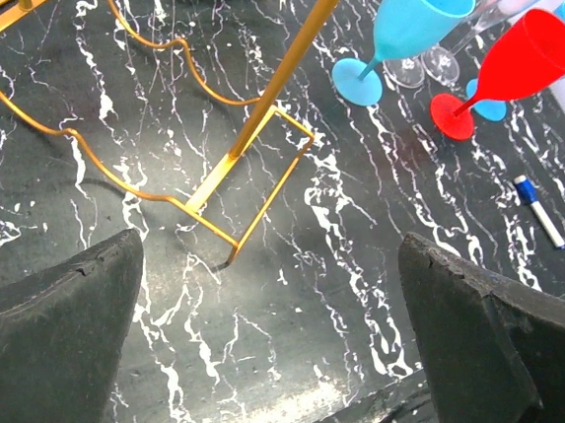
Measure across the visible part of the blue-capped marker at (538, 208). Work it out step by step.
Real size ~ 11.5 cm
Edge pixels: (517, 177), (564, 247)
Apparent size = sqrt((564 - 517)**2 + (247 - 177)**2) = 84 px
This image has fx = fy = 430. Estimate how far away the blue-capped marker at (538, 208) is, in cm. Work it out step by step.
Depth = focal length * real size / apparent size = 430 * 11.5 / 84 = 58.9 cm
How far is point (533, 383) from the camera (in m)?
0.072
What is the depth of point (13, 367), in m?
0.076
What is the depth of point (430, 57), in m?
0.637
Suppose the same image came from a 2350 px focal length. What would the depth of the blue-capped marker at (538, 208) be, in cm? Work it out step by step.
Depth = focal length * real size / apparent size = 2350 * 11.5 / 84 = 321.7 cm
